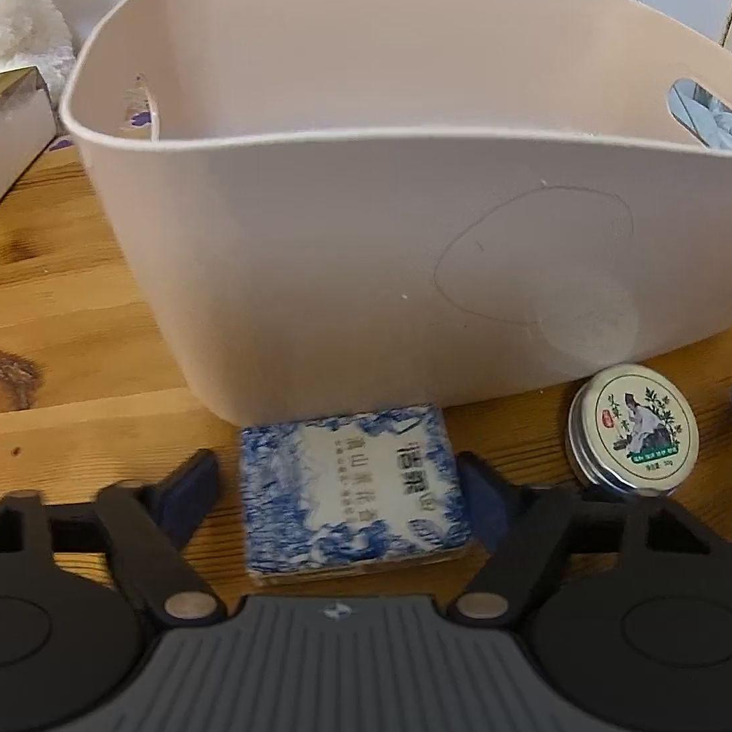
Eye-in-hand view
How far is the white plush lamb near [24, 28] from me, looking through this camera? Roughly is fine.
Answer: ~28 cm
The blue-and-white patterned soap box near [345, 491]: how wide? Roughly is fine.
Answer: ~6 cm
